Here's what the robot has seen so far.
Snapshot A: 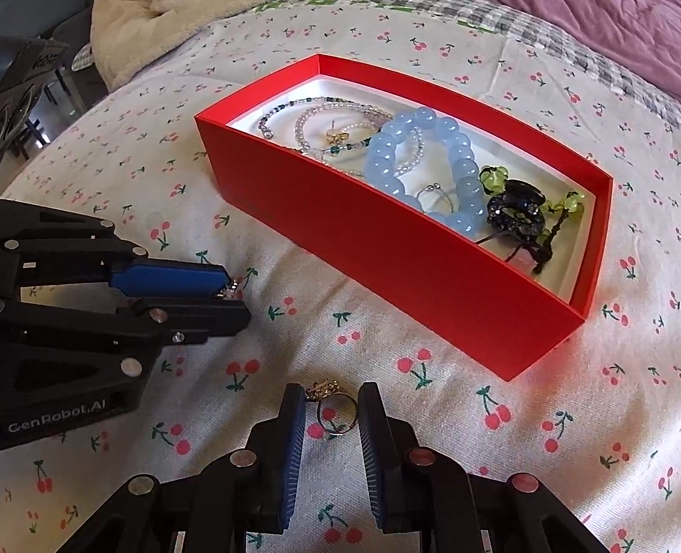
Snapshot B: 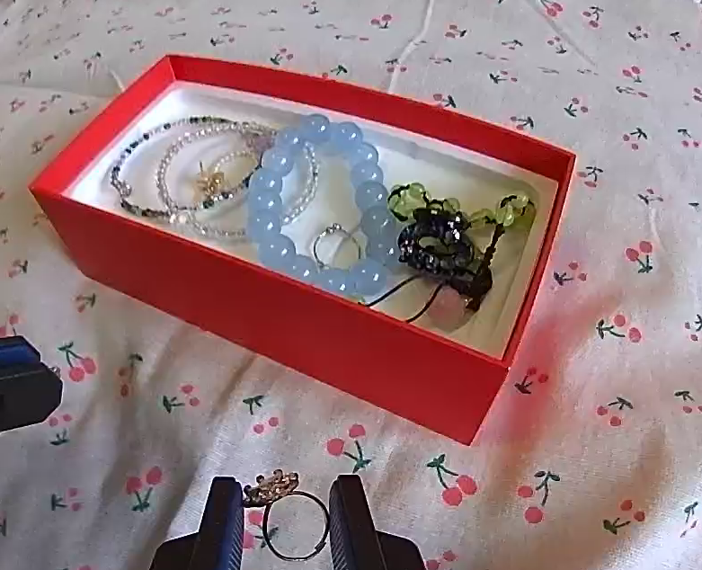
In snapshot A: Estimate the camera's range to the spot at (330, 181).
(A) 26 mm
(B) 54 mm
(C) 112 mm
C
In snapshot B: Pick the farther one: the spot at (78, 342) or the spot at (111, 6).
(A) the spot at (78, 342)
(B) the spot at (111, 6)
B
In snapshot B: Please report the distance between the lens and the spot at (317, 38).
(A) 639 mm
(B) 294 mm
B
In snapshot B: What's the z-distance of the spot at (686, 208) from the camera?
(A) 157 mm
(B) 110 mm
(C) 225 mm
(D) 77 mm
C
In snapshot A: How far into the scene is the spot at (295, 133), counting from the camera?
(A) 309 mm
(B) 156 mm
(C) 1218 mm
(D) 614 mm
B
